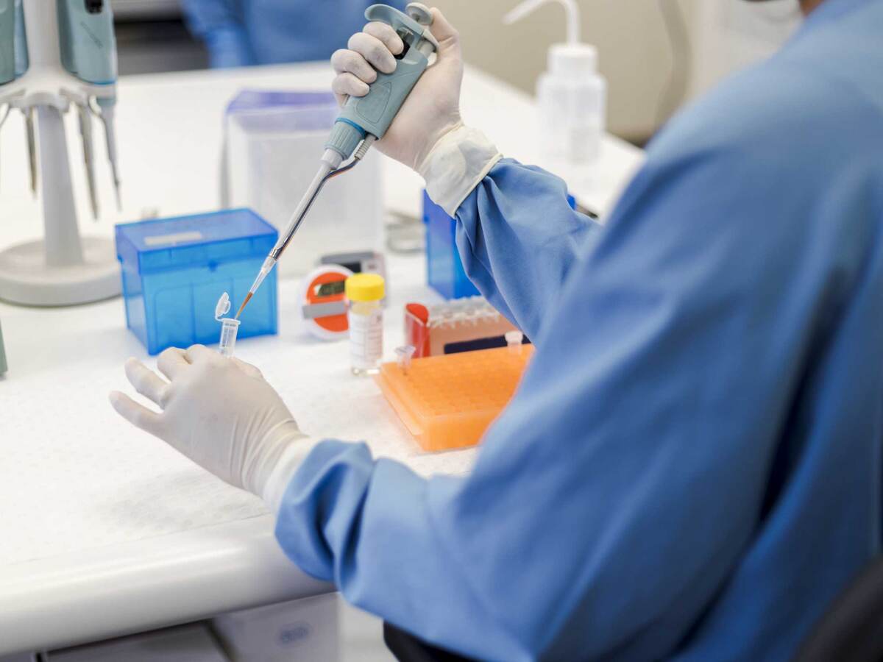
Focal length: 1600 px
depth at the microcentrifuge tube @ (226, 326) (feet): 4
range to the clear plastic box @ (290, 169) (feet): 5
camera range to the blue plastic lid @ (193, 241) (feet): 4
